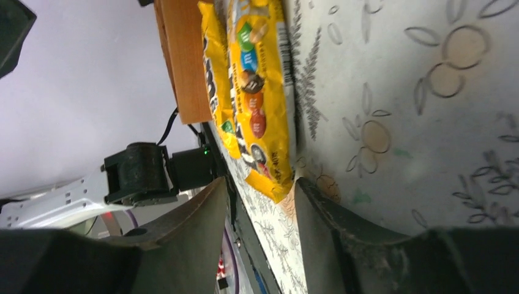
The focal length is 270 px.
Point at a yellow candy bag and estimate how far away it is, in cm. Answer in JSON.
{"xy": [262, 91], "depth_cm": 13.1}
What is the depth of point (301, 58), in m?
0.123
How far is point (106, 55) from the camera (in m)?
0.552
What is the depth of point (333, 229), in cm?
7.6
